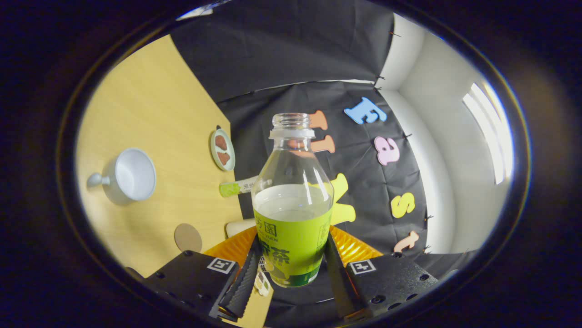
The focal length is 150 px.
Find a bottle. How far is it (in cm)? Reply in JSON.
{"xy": [292, 192], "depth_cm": 9.3}
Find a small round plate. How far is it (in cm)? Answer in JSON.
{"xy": [215, 149], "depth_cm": 57.0}
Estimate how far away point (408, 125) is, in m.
1.061
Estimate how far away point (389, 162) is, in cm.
87.1
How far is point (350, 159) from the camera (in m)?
0.845
